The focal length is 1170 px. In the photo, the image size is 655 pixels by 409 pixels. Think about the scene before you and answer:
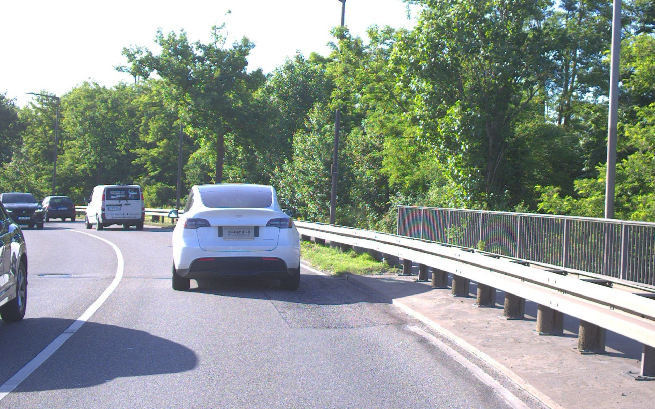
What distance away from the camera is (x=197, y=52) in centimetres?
4733

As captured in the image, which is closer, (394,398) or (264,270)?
(394,398)

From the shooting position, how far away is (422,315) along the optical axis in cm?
1359

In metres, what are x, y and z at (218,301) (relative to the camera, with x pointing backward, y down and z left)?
(-15.80, 1.35, 1.45)

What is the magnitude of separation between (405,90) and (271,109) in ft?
46.5

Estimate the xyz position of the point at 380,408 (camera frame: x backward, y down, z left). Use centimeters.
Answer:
(-806, 142, -38)

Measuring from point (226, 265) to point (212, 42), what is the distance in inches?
1222

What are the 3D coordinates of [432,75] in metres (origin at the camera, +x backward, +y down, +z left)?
(-25.63, -2.72, -2.35)

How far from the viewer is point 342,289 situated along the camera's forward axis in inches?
698

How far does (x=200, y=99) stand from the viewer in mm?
45158

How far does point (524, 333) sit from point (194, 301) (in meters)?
5.79

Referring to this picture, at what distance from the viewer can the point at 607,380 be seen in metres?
8.58

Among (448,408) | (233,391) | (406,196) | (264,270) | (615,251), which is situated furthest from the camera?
(406,196)

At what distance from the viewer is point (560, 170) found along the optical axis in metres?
35.5

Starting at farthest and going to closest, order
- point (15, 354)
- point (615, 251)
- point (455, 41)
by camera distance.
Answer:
1. point (455, 41)
2. point (615, 251)
3. point (15, 354)

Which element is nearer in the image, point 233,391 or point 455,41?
point 233,391

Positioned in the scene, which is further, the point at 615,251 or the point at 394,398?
the point at 615,251

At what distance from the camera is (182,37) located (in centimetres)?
4700

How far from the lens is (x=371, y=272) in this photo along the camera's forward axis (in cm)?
1989

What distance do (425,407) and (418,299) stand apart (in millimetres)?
7264

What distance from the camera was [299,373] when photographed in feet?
31.0

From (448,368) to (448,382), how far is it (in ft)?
2.10

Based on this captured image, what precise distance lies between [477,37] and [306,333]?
14531 millimetres
